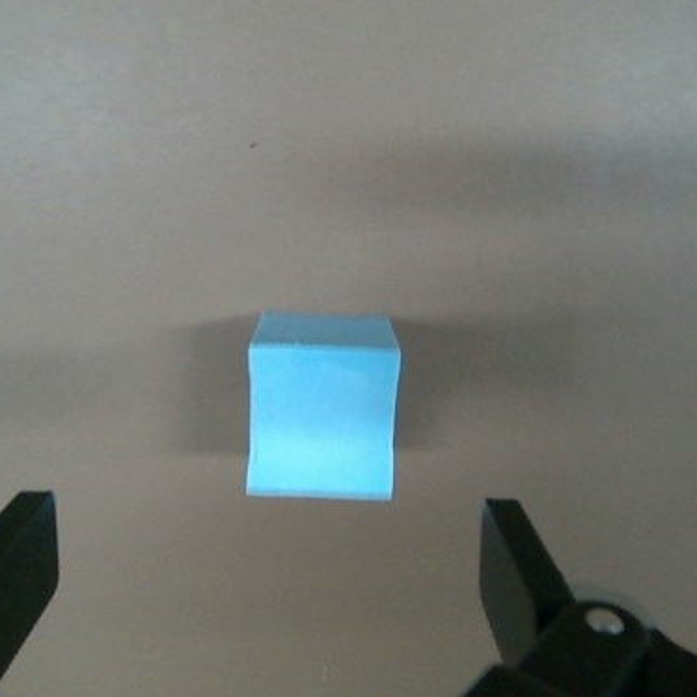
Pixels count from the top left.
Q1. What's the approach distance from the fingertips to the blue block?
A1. 11.5 cm

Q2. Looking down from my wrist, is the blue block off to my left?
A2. no

